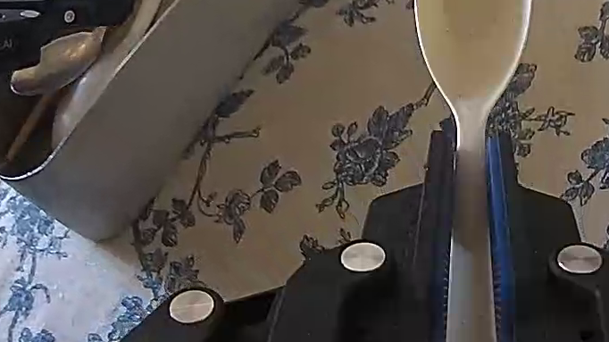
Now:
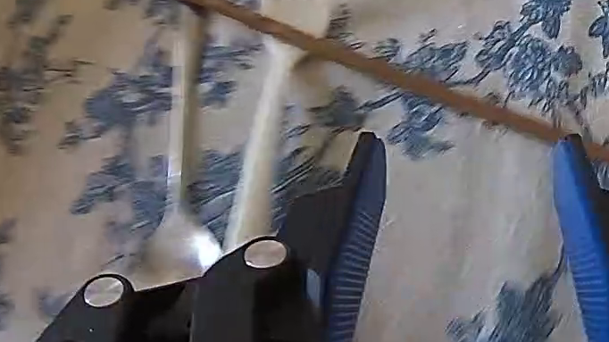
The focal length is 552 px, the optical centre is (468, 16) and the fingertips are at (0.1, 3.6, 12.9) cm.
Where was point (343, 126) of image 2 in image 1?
out of view
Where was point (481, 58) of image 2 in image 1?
out of view
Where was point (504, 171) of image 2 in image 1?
out of view
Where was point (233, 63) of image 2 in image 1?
out of view
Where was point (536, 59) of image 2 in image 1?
out of view
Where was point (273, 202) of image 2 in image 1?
out of view
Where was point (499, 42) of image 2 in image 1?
out of view
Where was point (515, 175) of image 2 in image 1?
out of view
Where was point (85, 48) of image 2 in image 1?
[564, 99]
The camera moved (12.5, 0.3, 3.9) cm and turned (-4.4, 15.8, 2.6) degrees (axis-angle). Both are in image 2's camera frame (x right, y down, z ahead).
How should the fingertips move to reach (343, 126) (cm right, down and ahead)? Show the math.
Match in image 1: out of view, so can't triangulate
Estimated depth: about 16.6 cm
Right of the camera: about -3.9 cm
Down from the camera: about 3.4 cm
From the fingertips = (right, down, depth) - fingertips = (-3.9, 3.4, 16.6) - (0.1, 3.6, 12.9) = (-4.0, -0.2, 3.7) cm
Is that point where the fingertips would close? no
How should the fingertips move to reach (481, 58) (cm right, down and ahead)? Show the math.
Match in image 1: out of view, so can't triangulate
Estimated depth: about 18.7 cm
Right of the camera = (x - centre x) * depth / focal length = (481 - 468) * 18.7 / 552 = 0.4 cm
Down from the camera = (y - centre y) * depth / focal length = (58 - 16) * 18.7 / 552 = 1.4 cm
From the fingertips = (right, down, depth) - fingertips = (0.4, 1.4, 18.7) - (0.1, 3.6, 12.9) = (0.3, -2.2, 5.8) cm
Is that point where the fingertips would close? no
